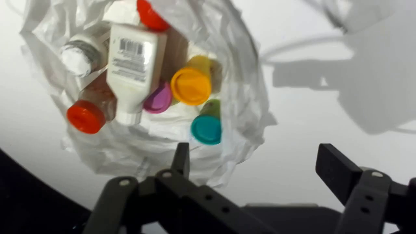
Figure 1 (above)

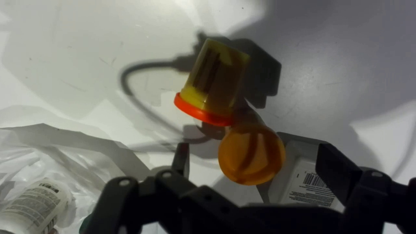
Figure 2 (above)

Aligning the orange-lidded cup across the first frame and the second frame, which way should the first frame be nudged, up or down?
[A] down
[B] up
[A]
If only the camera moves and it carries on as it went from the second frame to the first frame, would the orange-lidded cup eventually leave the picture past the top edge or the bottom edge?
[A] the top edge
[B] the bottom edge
[A]
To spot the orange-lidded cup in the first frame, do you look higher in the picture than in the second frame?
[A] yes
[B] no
[A]
